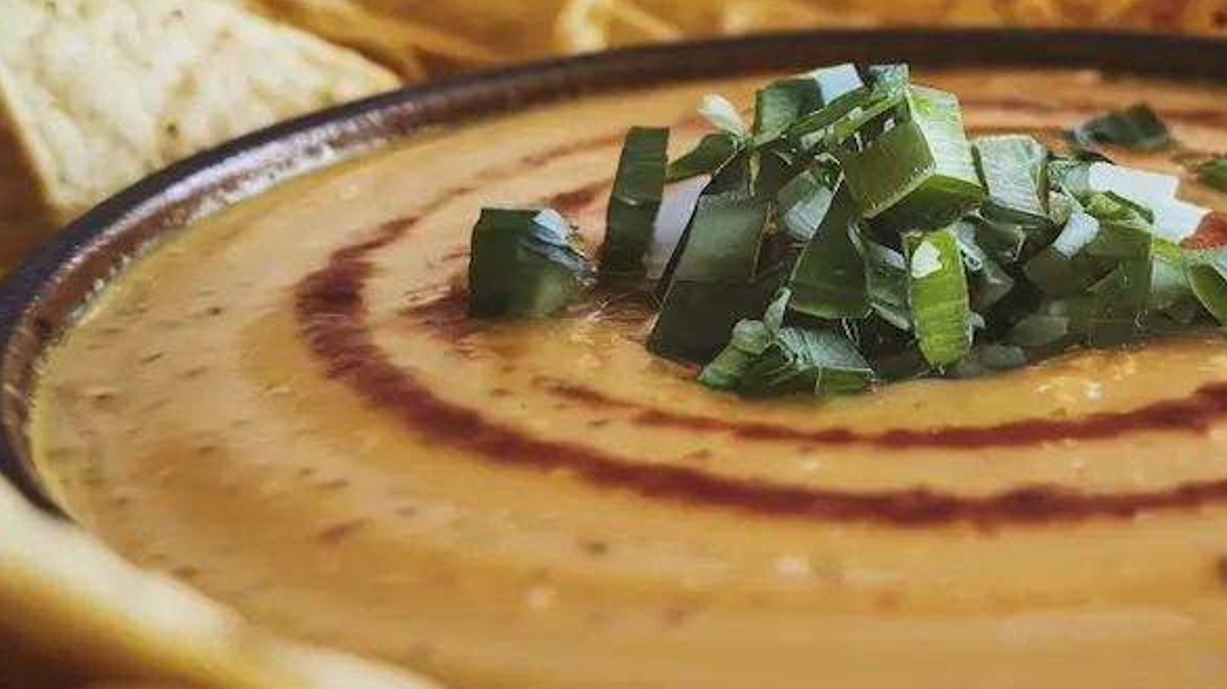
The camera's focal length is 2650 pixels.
Prompt: I want to know how far the tortilla chip seen at (x=128, y=74) is from the camera. Roughly is fine.
Response: 9 inches.

